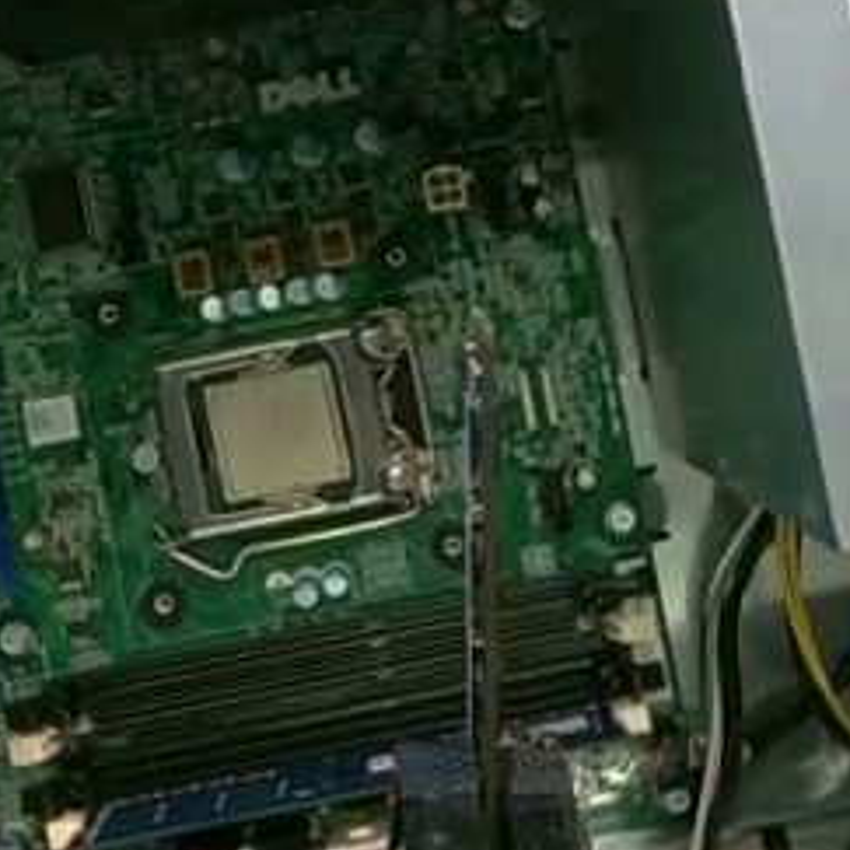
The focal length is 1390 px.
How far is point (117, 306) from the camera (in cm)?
35.5
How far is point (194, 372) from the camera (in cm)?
34.9
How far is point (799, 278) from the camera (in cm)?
21.5
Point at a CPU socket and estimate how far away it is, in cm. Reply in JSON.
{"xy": [285, 428], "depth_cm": 34.9}
